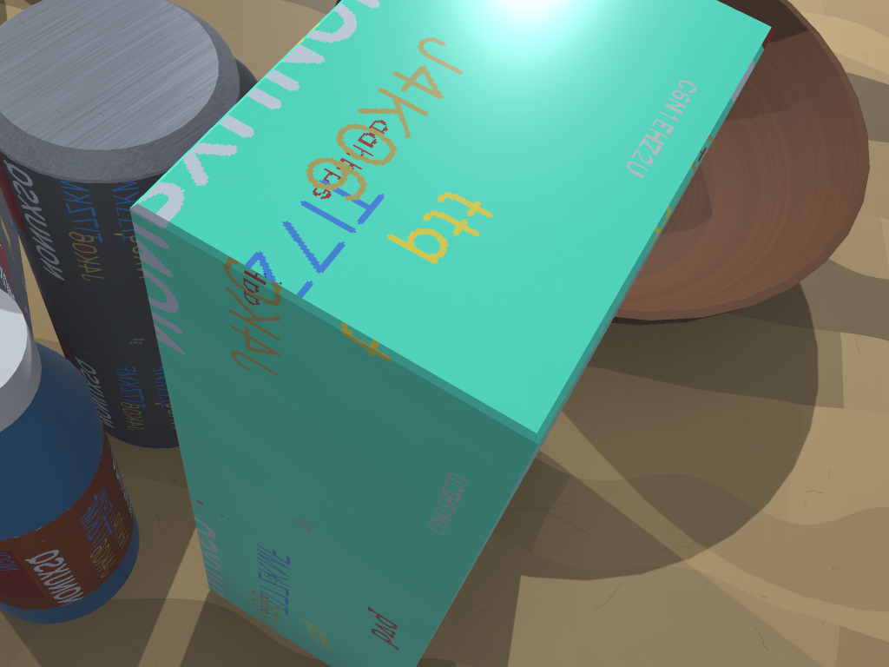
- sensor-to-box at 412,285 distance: 5.0 in
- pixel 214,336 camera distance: 5.7 in
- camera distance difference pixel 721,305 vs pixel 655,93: 5.6 in
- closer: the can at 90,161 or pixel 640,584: the can at 90,161
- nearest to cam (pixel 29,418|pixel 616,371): pixel 29,418
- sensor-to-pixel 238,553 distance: 9.1 in
